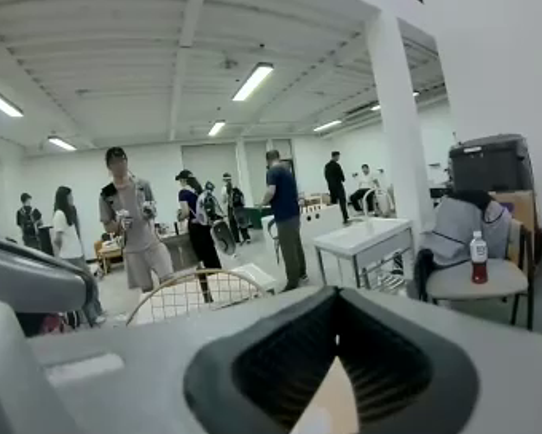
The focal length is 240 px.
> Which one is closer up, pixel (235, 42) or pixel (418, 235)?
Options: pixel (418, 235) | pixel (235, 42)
pixel (418, 235)
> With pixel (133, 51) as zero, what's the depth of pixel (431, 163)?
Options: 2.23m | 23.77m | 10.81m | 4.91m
2.23m
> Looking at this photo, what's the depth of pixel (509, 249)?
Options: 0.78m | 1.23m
0.78m
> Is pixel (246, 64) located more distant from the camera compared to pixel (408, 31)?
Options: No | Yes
Yes
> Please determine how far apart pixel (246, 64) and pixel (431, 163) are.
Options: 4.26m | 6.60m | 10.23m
4.26m
